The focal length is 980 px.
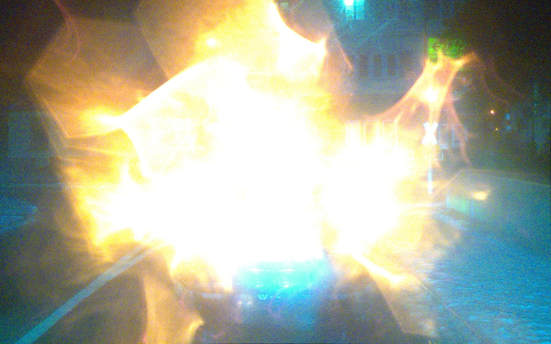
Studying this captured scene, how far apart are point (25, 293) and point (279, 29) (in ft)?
146

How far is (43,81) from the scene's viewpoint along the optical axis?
7105 cm

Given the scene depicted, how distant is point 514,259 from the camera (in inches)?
484

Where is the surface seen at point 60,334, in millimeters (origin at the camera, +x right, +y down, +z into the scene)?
(-1766, 1368, 8157)

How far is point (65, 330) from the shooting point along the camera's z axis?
331 inches

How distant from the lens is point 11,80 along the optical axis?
70.9 metres

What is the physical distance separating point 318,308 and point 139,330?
1497 mm

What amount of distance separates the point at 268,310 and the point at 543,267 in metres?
4.86

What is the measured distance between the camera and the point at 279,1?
178ft

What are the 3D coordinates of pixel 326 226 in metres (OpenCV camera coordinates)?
(0.43, 0.47, 8.05)

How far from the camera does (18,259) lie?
13915 millimetres

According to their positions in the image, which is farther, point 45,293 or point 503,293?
point 45,293

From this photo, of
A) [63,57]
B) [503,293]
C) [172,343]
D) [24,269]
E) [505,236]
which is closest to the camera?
[172,343]

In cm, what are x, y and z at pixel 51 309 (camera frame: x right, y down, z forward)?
(-211, 133, 936)

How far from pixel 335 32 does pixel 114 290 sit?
44.2 meters

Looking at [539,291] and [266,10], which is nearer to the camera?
[539,291]

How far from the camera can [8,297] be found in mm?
10111

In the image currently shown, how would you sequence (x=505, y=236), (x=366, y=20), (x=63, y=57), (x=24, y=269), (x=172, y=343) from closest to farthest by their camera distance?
(x=172, y=343) → (x=24, y=269) → (x=505, y=236) → (x=366, y=20) → (x=63, y=57)

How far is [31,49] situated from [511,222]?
206 ft

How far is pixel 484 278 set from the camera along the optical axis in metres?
10.7

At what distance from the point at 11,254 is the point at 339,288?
8.05m

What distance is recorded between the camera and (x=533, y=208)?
13.4 meters

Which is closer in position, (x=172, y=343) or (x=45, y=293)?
(x=172, y=343)
